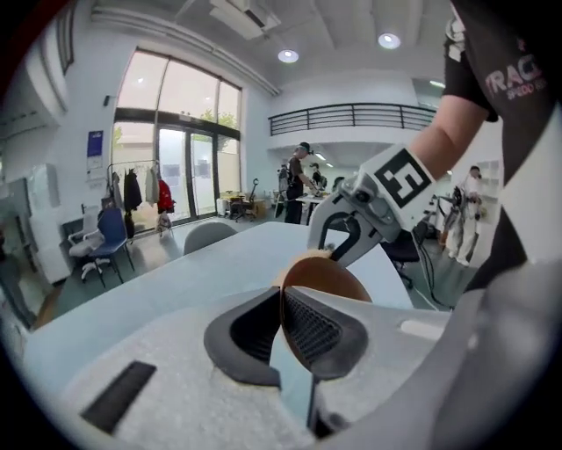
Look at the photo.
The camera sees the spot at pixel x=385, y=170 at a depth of 5.1in.
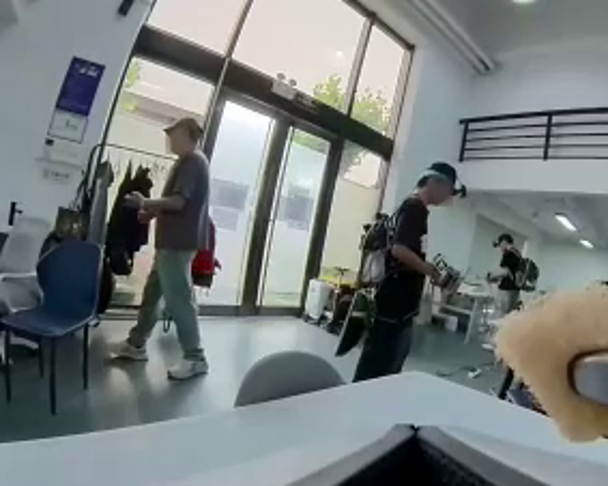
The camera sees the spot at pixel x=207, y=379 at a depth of 91.1in.
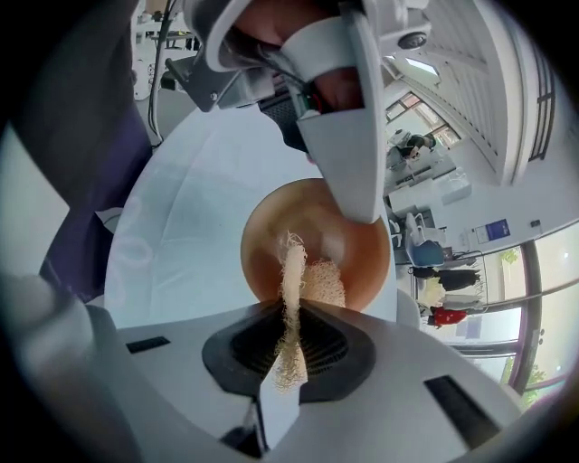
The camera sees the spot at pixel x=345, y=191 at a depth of 2.8in.
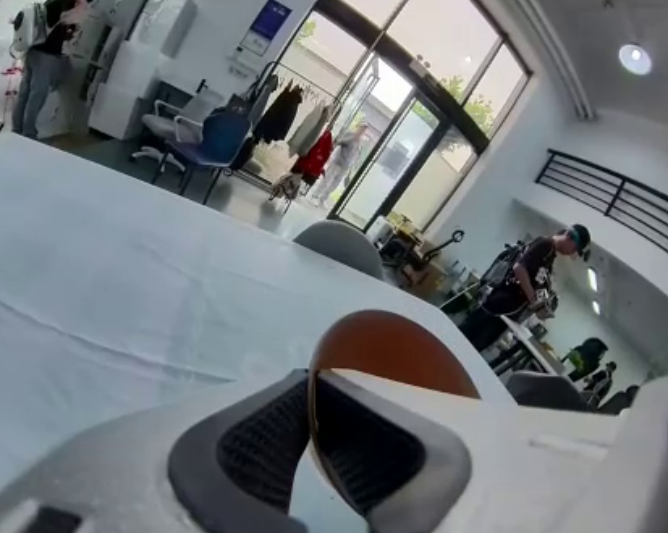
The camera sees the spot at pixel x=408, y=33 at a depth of 103.9in.
